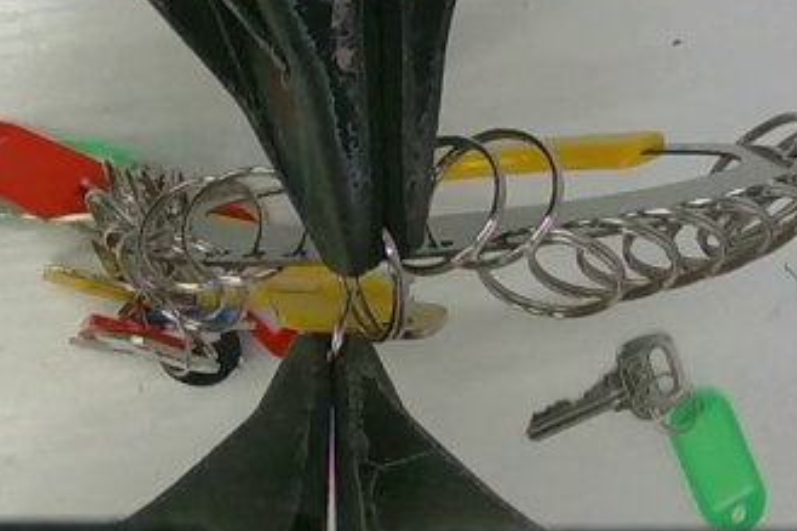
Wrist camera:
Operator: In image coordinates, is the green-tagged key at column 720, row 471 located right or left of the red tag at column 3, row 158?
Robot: Right
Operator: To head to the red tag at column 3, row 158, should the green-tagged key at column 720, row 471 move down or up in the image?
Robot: Up
